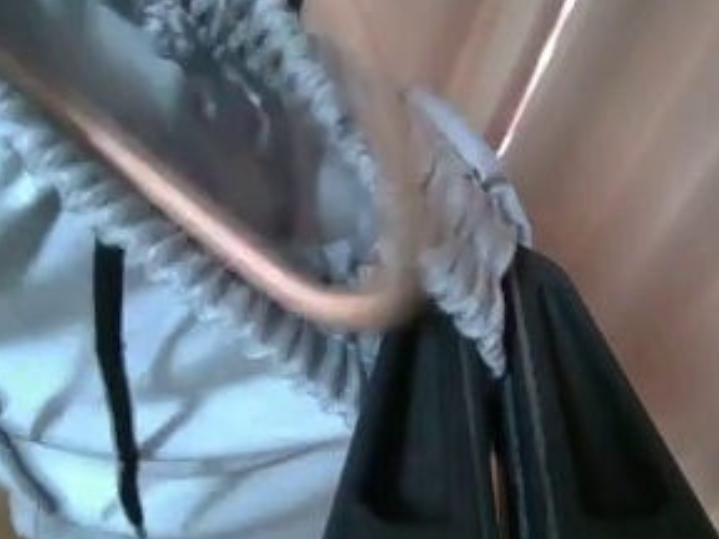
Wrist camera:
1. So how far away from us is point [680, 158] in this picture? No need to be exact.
approximately 77 cm
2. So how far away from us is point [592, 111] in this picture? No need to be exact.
approximately 80 cm
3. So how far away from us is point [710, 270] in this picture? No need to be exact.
approximately 84 cm
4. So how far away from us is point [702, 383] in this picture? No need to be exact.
approximately 96 cm
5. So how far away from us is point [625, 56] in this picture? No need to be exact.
approximately 73 cm
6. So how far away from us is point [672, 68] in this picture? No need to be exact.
approximately 71 cm
